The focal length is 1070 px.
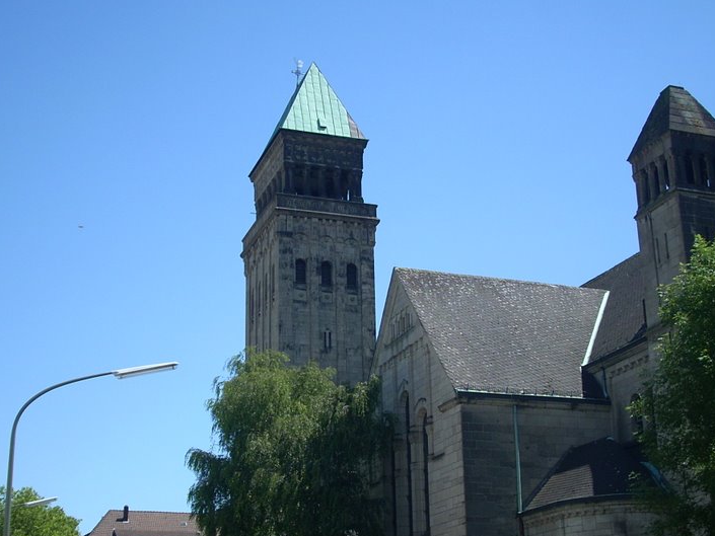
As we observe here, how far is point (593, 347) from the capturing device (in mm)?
44622

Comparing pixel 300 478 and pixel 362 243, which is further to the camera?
pixel 362 243

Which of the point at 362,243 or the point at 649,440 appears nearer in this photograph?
the point at 649,440

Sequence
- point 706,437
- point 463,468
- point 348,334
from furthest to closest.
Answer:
point 348,334 > point 463,468 > point 706,437

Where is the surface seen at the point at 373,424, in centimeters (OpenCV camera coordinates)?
(65, 627, 4305)

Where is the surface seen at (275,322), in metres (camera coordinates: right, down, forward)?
(-5.09, 3.39, 66.39)

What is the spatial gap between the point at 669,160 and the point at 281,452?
18.5m

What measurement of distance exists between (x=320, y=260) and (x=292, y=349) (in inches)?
250

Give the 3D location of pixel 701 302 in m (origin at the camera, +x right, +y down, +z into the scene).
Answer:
(8.81, 0.89, 27.86)

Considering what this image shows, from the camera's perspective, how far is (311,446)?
42333 mm

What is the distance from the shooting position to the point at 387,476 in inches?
1749

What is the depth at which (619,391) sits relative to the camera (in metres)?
40.6

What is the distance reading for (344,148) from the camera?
236 feet

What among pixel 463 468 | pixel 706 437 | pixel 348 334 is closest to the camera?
pixel 706 437

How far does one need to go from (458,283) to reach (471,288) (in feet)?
1.84

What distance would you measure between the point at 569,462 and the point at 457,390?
15.7 ft

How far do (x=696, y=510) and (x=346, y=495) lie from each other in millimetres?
17051

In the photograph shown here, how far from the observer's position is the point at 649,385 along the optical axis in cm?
2933

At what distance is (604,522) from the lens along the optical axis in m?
34.3

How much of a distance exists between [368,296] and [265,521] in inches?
1111

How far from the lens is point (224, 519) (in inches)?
1671

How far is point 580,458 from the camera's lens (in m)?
38.7

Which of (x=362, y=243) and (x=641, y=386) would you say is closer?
(x=641, y=386)
